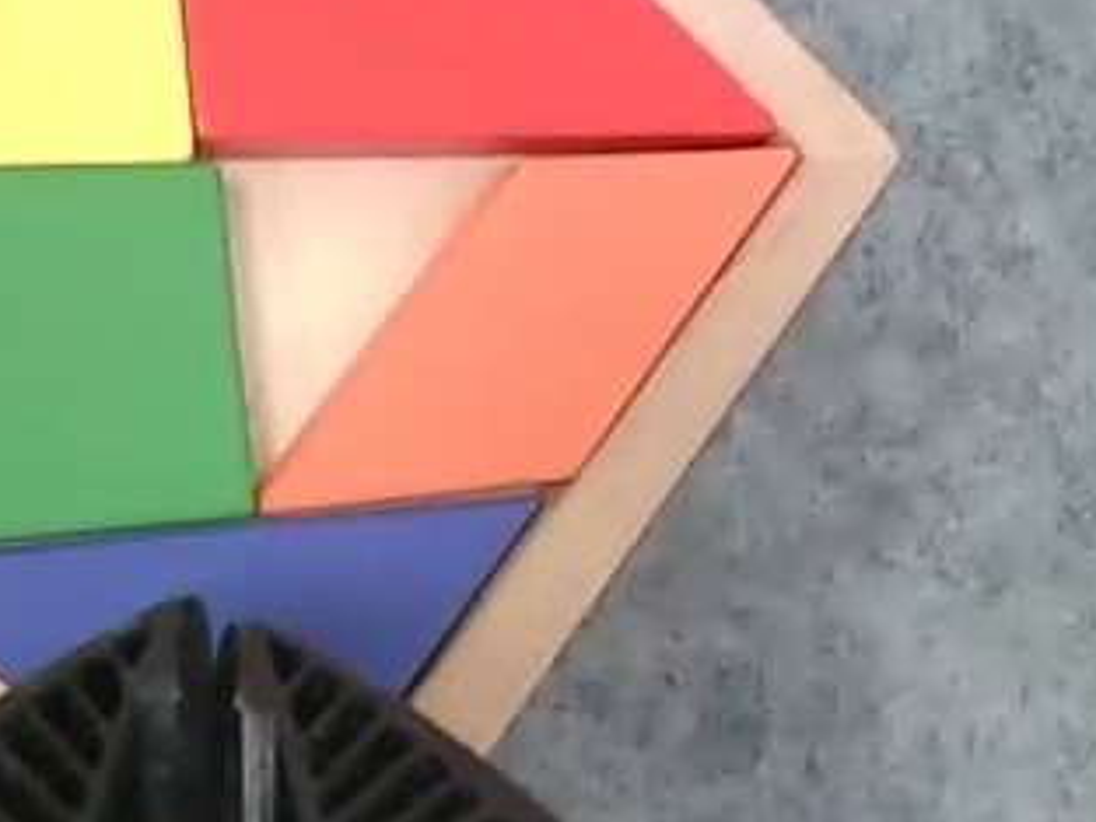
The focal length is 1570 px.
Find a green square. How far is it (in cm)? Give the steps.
Pixel: (47, 327)
Edge pixels: (35, 170), (66, 532)
Span in the image = sqrt((66 - 35)^2 + (532 - 170)^2) = 363 px
True span: about 3.5 cm
Distance = focal length * true span / span in the image = 1570 * 3.5 / 363 = 15.1 cm
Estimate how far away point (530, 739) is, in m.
0.173
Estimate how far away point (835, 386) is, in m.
0.190
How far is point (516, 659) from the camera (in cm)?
16.4
